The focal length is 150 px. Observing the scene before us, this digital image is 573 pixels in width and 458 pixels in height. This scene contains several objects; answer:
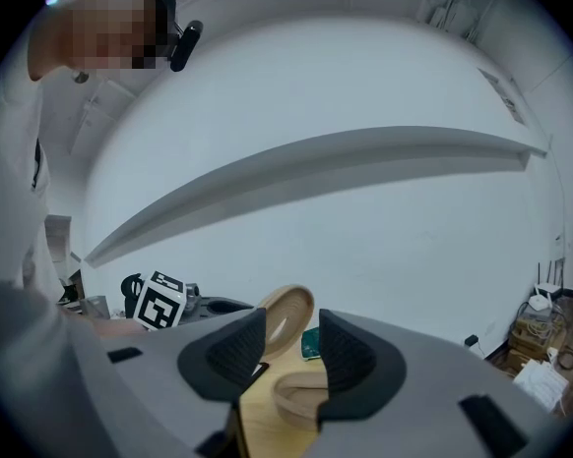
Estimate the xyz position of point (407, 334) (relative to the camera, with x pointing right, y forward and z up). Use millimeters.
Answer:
(66, 56, -57)

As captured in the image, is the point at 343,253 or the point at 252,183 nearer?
the point at 343,253

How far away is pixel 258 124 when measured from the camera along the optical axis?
51.1 centimetres

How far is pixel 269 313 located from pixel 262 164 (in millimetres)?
547

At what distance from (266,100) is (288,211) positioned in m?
0.490

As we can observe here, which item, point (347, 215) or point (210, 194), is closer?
point (347, 215)

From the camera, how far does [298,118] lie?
0.480 metres

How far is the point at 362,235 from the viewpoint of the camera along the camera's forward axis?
1.851 ft

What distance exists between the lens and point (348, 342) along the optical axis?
6.9cm

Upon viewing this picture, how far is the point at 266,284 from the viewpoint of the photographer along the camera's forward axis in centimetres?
63.2

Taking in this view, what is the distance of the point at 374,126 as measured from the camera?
1.384ft

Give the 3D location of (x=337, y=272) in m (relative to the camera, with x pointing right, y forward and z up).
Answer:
(0.208, 0.573, -0.179)

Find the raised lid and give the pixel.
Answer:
(286, 314)

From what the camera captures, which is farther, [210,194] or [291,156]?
[210,194]

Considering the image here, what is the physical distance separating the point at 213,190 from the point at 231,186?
105 mm

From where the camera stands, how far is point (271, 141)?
0.493 m

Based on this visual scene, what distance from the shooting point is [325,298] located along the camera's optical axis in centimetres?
57.4

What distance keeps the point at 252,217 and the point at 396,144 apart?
0.747 metres
